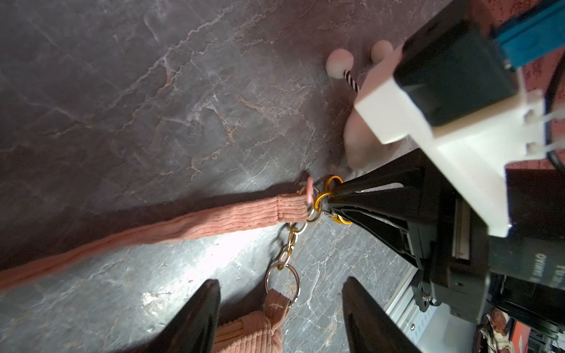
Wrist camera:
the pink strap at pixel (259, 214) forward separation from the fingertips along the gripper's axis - 59 millimeters
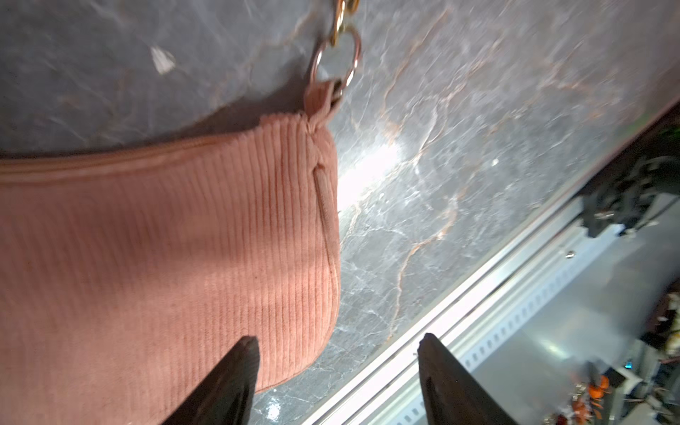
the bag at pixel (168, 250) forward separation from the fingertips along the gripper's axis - 27 millimeters
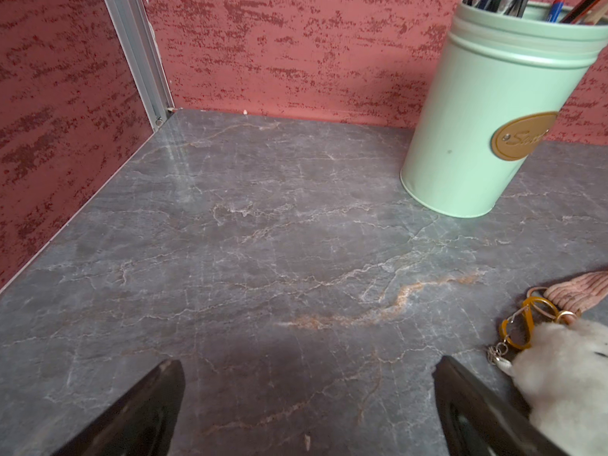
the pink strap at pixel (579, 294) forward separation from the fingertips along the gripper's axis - 102 millimeters
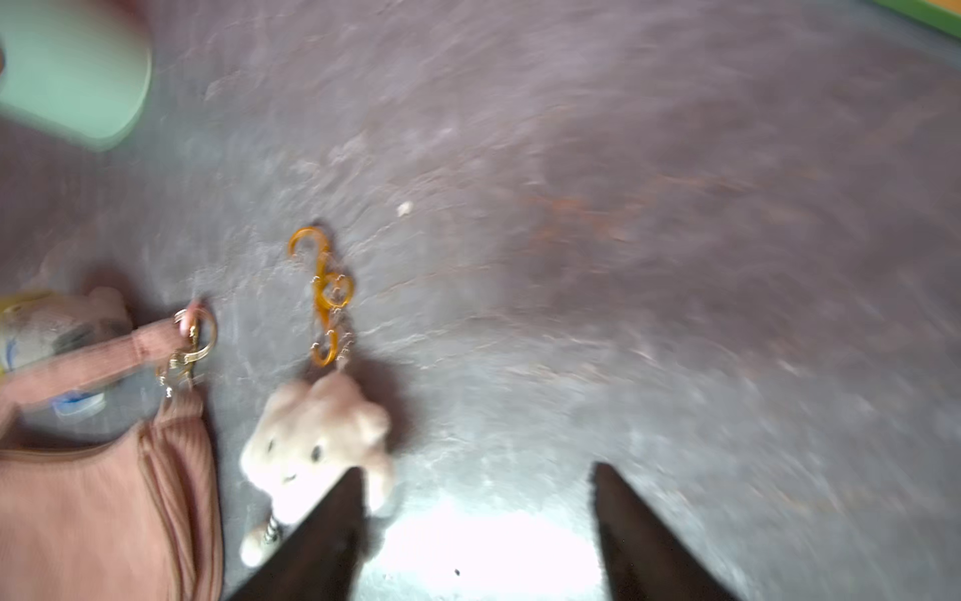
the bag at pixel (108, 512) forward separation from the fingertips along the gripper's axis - 84 millimeters
